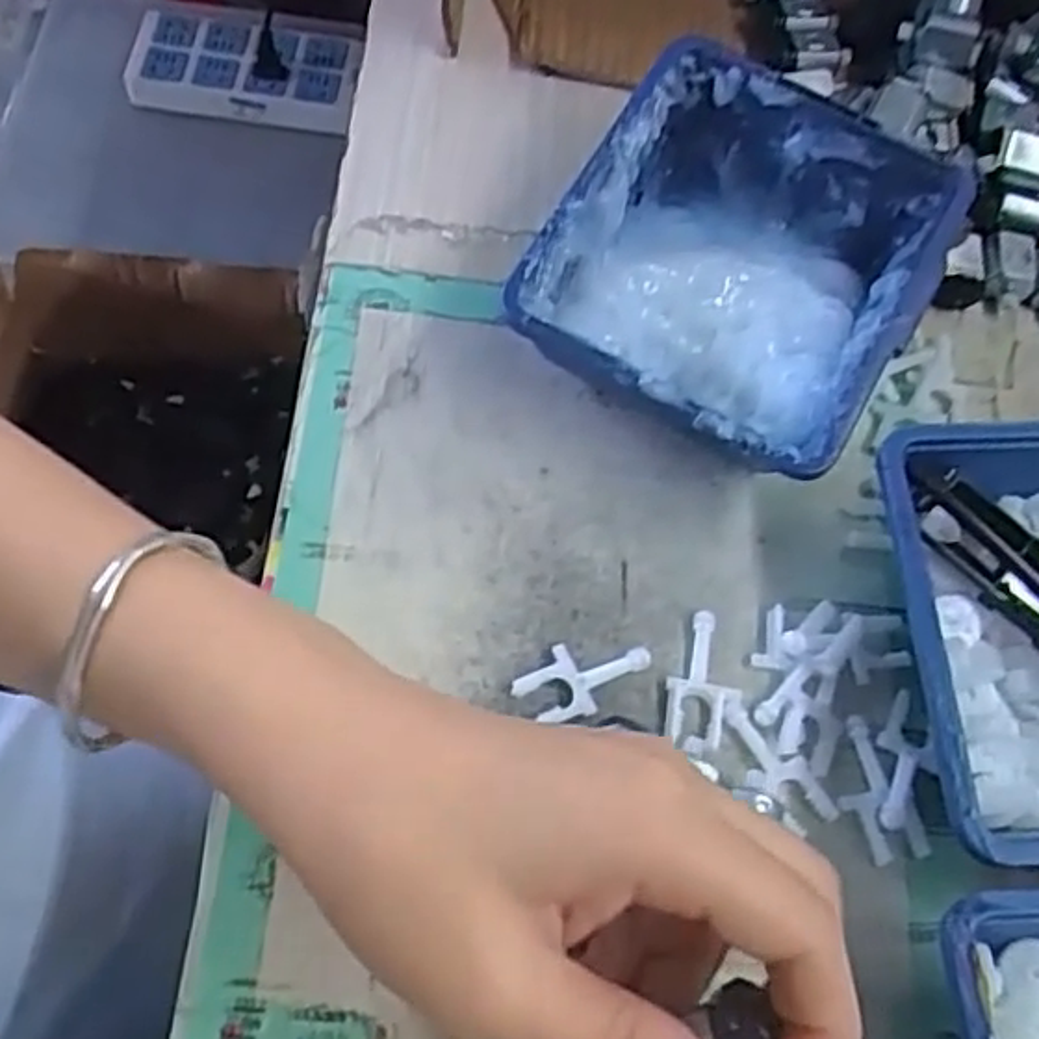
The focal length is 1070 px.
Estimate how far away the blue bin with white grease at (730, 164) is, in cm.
34.4
